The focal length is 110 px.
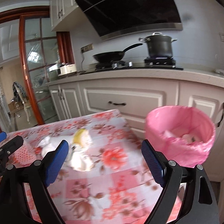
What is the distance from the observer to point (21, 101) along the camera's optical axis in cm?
201.5

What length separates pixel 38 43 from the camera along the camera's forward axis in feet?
3.642

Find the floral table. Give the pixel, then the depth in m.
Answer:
(104, 189), 0.190 m

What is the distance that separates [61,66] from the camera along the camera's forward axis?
127.2 cm

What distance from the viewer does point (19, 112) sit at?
313.8 centimetres

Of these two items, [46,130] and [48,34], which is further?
[48,34]

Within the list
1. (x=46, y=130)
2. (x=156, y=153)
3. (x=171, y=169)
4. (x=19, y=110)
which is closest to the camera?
(x=171, y=169)

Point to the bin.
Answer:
(180,136)

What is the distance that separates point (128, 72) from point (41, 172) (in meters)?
0.541

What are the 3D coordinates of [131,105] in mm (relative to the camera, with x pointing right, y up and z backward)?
(115, 37, -631)

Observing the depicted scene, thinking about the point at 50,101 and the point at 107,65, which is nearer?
the point at 107,65

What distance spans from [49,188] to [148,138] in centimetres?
29.7

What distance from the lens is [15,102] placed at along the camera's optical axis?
350.0 centimetres

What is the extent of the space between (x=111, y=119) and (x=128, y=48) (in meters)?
0.593

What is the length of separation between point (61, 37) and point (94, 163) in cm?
196.3

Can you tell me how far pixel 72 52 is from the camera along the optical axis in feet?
4.984

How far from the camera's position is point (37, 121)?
1.347 m

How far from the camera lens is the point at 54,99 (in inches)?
50.85

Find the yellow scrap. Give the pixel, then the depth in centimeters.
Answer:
(78,137), 29.6 centimeters

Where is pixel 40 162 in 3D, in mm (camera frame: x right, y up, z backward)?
(-58, -41, -66)
